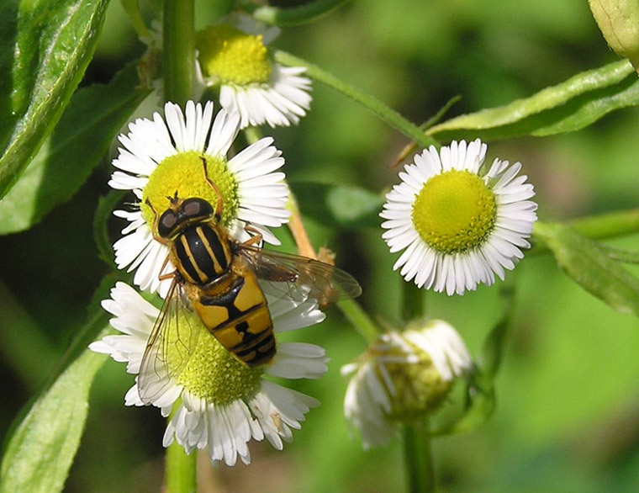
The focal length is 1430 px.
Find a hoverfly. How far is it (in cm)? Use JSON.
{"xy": [224, 289], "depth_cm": 11.6}
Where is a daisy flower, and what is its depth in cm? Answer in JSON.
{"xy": [220, 380], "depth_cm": 11.3}
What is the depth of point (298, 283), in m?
0.117
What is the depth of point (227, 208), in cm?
11.4
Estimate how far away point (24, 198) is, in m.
0.125
